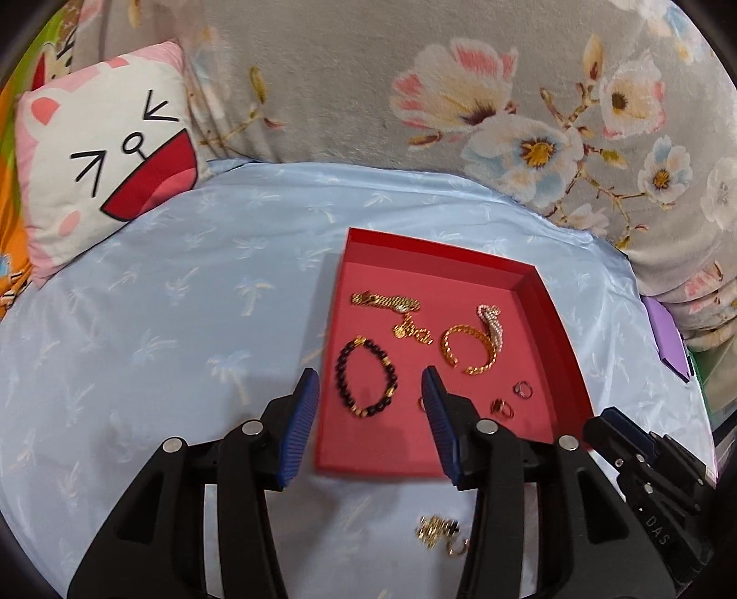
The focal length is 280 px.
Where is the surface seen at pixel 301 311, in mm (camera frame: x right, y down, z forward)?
(-67, 12, 275)

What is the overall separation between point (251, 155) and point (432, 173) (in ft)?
1.113

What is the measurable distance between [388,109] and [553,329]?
39.0 centimetres

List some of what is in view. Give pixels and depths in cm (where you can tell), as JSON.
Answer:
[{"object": "red tray", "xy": [544, 318], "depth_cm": 29.0}, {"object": "dark bead bracelet", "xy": [366, 380]}, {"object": "pearl strand", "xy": [493, 325]}, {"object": "gold watch", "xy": [385, 301], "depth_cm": 29.6}, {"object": "pale blue sheet", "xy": [184, 322], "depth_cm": 23.6}, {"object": "cat-face cushion", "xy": [106, 170]}]

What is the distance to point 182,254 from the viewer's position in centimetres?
29.6

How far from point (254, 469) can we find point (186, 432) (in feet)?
0.546

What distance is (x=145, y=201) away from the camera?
1.024ft

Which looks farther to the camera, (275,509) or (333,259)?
(333,259)

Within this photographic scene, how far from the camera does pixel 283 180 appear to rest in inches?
16.17

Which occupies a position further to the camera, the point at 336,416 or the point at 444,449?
the point at 336,416

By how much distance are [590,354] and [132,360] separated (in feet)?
1.776

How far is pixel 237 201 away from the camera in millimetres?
361

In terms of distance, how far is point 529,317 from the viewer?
0.319 metres

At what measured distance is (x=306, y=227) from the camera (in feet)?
1.176

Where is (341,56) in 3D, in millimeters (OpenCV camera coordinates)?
(-40, -355, 302)

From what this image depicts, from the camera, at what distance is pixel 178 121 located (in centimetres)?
31.2

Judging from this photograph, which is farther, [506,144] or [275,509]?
[506,144]

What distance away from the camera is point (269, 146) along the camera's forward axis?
44.1 cm
